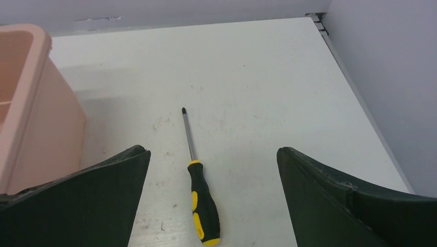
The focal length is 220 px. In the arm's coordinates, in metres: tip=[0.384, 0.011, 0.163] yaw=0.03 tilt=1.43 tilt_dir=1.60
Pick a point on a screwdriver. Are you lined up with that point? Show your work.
Screwdriver: at (194, 172)
Where the gripper would land, going straight down: (214, 200)
Error right in the image ≈ -0.025 m
Error up in the image ≈ 0.035 m
Image right, in the arm's axes = (cos(yaw), sin(yaw)) = (cos(0.03), sin(0.03)) = (1.000, 0.030)
Image up, in the arm's axes = (-sin(yaw), cos(yaw)) = (-0.030, 1.000)
Move = error right × image right + error up × image up = -0.025 × (1.000, 0.030) + 0.035 × (-0.030, 1.000) = (-0.026, 0.034) m
New position = tip + move = (0.384, 0.011) + (-0.026, 0.034) = (0.358, 0.045) m
Length of the move = √((-0.026)² + 0.034²) = 0.043 m
Lined up (within 0.02 m)? 0.043 ≥ 0.02, so no
